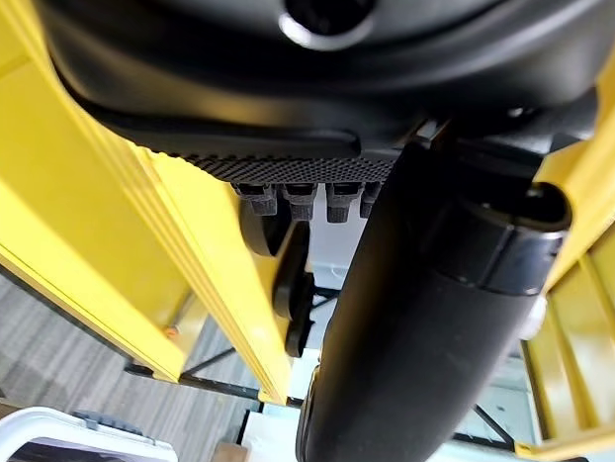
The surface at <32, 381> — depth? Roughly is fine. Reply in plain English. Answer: The depth is 713 mm.
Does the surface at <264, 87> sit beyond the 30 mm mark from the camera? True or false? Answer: true
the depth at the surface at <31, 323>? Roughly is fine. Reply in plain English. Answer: Around 722 mm.
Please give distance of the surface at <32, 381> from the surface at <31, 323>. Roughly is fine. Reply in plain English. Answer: Looks like 134 mm.
